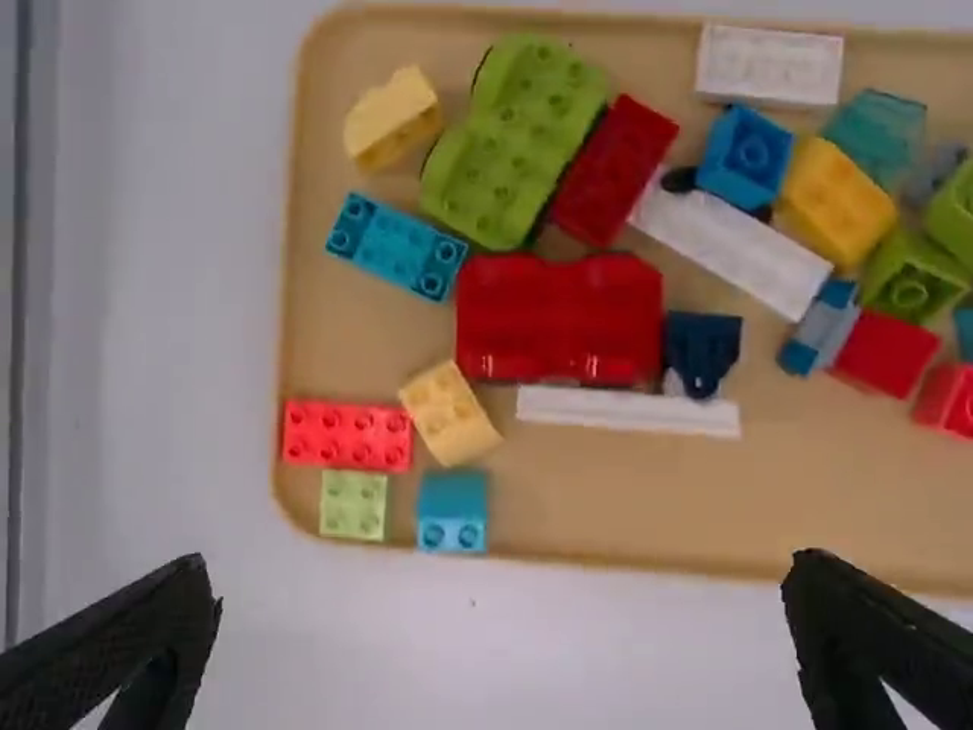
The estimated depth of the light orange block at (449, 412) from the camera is 28.6 centimetres.
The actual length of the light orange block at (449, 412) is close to 5.0 centimetres.
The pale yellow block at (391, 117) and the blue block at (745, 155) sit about 16.0 centimetres from each other.
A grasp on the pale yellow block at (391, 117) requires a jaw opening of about 4.8 centimetres.
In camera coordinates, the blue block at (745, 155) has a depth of 26.3 centimetres.
